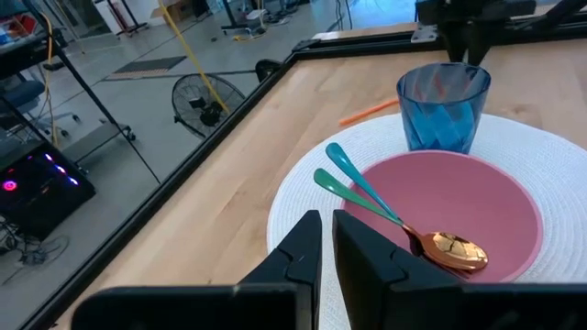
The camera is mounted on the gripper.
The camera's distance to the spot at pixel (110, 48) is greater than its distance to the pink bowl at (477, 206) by 521 cm.
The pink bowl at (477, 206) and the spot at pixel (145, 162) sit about 256 cm from each other.
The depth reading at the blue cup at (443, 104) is 28 cm.
